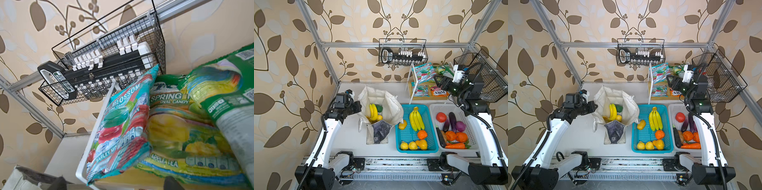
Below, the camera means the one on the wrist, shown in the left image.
Q: Does the direction the gripper faces take it within 3.3 cm of the yellow-green packet at (181,134)? (yes/no)
A: no
Q: Estimate the straight-line distance from the gripper tips to the teal-red packet at (118,130). A rough figure will do.
A: My estimate: 10 cm.
Q: How far must I push the gripper forward so the fingertips line up with the yellow-green packet at (181,134)? A rough figure will do.
A: Still 6 cm.
